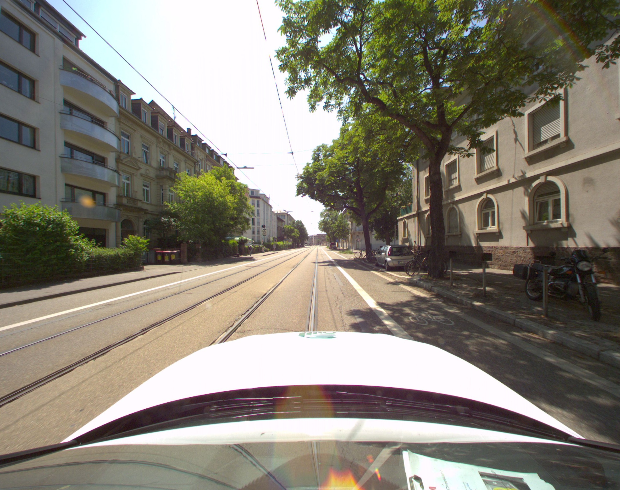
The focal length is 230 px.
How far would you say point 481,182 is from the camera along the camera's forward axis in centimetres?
1251

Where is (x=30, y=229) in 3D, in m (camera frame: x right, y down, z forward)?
(-11.34, -0.55, 9.26)

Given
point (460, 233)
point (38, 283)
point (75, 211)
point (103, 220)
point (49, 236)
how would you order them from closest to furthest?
point (38, 283) → point (49, 236) → point (460, 233) → point (75, 211) → point (103, 220)

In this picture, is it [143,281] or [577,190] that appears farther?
[143,281]

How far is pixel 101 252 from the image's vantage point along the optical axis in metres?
12.4

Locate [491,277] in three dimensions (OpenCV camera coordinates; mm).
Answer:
(6607, 1257, 8650)

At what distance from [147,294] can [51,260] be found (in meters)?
6.38

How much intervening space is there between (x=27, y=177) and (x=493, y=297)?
935 inches

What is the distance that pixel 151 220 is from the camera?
20.9 meters

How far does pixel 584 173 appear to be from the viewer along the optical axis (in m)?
7.67

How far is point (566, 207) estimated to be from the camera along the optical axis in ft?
27.0

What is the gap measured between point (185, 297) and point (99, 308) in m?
1.82

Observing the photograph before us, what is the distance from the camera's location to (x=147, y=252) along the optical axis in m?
18.7

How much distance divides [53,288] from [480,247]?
18.9 metres

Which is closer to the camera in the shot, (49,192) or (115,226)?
(49,192)

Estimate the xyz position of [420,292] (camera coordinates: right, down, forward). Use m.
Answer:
(3.24, 1.48, 7.11)

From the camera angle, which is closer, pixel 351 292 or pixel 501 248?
pixel 351 292

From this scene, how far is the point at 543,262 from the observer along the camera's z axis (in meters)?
5.56

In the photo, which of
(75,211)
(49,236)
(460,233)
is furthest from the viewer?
(75,211)

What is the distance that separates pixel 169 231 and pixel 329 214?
46057 millimetres

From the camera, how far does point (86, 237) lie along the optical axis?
11.8m

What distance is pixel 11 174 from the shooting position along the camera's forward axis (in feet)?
43.2

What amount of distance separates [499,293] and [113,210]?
78.7 feet
